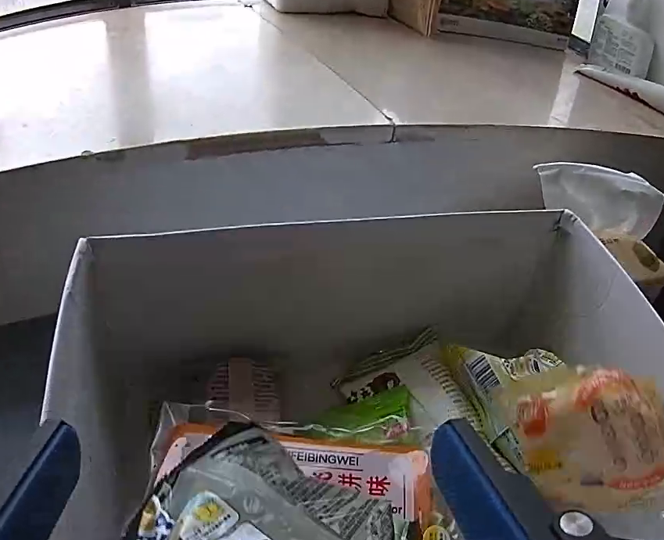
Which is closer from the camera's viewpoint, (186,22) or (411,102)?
(411,102)

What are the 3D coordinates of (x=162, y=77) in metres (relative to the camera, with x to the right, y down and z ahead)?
(-0.137, -0.163, 0.361)

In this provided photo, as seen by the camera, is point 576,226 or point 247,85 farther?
point 247,85

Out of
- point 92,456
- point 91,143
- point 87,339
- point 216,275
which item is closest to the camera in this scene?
point 92,456

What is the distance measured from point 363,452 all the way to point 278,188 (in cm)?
18.1

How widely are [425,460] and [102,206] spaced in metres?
0.238

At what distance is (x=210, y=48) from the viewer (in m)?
0.435

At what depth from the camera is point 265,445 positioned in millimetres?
171

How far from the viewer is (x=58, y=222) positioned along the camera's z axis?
26.9 cm

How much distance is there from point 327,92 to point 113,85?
0.174 metres

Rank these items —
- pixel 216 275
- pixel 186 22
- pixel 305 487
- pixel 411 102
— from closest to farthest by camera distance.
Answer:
1. pixel 305 487
2. pixel 216 275
3. pixel 411 102
4. pixel 186 22

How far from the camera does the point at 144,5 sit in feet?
2.088

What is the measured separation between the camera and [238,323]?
263mm

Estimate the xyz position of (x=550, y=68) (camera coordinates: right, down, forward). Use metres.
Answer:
(0.301, -0.268, 0.559)

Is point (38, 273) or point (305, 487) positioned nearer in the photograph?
point (305, 487)

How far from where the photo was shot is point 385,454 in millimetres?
212

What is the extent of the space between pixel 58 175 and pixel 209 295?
122mm

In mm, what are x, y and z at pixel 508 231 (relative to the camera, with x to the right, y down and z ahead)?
(107, -24, 276)

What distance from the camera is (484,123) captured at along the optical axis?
0.352 meters

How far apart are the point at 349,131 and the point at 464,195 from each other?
0.403 feet

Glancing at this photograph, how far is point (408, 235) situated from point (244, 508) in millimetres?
165

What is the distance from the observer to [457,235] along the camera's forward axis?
0.878 ft

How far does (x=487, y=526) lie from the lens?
82mm
